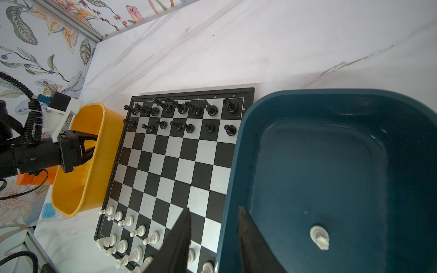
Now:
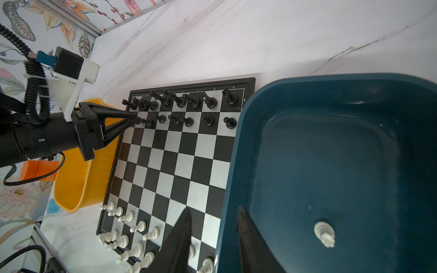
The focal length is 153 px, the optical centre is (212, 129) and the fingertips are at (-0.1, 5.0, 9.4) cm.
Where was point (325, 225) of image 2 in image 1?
[320, 229]
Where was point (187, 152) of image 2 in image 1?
[188, 157]
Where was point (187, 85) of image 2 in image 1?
[189, 92]
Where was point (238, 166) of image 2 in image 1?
[238, 172]
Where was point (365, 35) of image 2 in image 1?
[356, 52]
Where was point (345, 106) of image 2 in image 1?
[338, 117]
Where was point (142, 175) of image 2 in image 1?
[143, 180]
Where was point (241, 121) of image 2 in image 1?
[241, 129]
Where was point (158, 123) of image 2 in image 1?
[159, 128]
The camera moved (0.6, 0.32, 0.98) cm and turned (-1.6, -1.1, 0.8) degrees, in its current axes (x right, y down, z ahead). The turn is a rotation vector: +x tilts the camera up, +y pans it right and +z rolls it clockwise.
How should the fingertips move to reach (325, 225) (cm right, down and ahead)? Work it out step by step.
In image 1: (320, 229)
Lens distortion: small
Without the rotation = (320, 229) rotated by (1.6, 1.1, -0.8) degrees = (324, 223)
Shift in y = 223 − 225 = -2 px, too small to triangulate
Depth ≈ 16.5 cm
Right of the camera ≈ 12.2 cm
Down from the camera ≈ 9.8 cm
From the fingertips = (right, down, depth) − fingertips = (12.2, 9.8, 16.5) − (-0.1, 5.0, 9.4) = (12.3, 4.8, 7.1) cm
Between the fingers? no
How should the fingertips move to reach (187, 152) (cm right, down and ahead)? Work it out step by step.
In image 1: (188, 157)
Lens distortion: small
Without the rotation = (188, 157) rotated by (1.6, 1.1, -0.8) degrees = (191, 153)
Shift in x = 191 − 187 = 4 px, too small to triangulate
Depth ≈ 26.1 cm
Right of the camera ≈ -4.3 cm
Down from the camera ≈ 3.7 cm
From the fingertips = (right, down, depth) − fingertips = (-4.3, 3.7, 26.1) − (-0.1, 5.0, 9.4) = (-4.2, -1.3, 16.7) cm
Between the fingers? no
